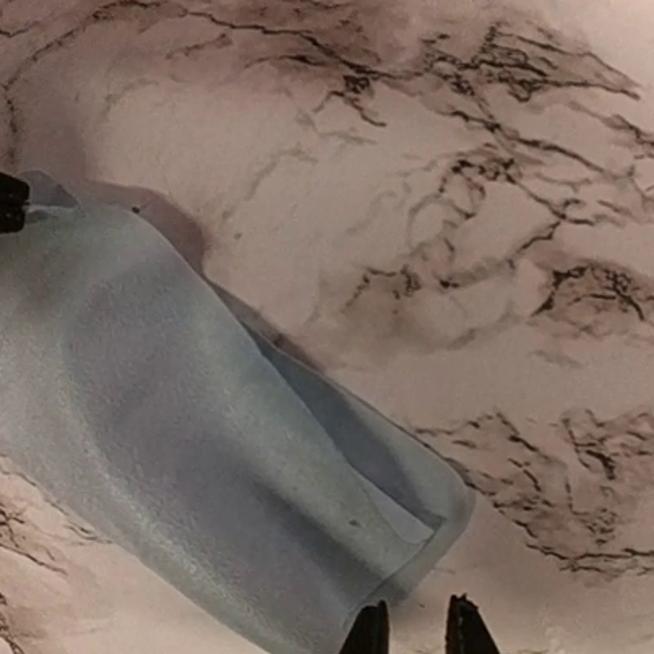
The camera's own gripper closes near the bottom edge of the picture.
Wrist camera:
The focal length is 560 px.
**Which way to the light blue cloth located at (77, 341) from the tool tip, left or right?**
left

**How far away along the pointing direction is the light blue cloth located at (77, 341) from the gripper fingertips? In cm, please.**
3.6

